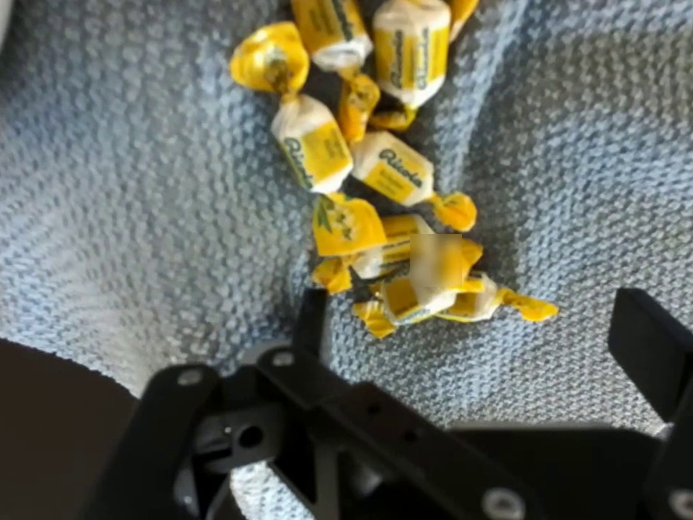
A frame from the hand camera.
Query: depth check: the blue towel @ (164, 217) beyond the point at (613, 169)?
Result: no
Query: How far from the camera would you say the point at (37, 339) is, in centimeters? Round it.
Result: Estimated at 18 centimeters.
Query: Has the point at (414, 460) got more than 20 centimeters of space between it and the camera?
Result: no
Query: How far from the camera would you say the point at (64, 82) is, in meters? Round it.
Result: It's 0.12 meters away.
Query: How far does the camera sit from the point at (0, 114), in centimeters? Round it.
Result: Roughly 13 centimeters.
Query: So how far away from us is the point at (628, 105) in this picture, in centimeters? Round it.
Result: The point at (628, 105) sits about 15 centimeters away.
